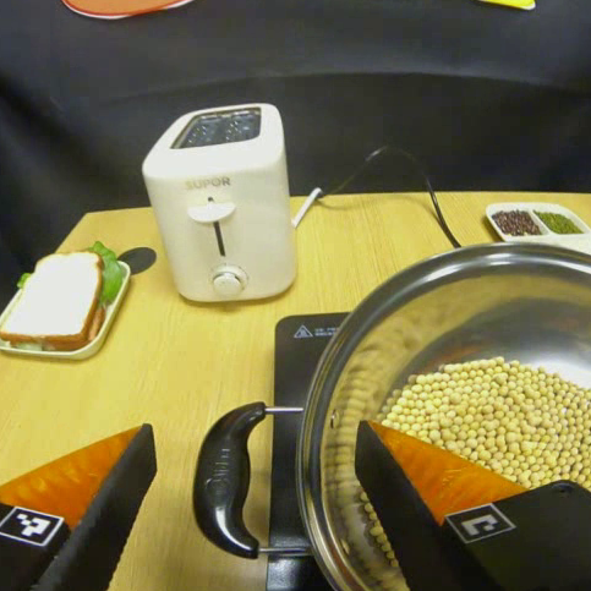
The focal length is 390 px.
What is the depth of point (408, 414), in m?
0.195
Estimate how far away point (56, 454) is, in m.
0.236
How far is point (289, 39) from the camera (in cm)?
45.5
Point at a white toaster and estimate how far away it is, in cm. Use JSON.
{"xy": [213, 169], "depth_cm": 27.9}
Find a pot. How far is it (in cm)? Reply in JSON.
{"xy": [556, 310], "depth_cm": 20.2}
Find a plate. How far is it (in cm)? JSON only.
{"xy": [6, 346], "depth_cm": 31.3}
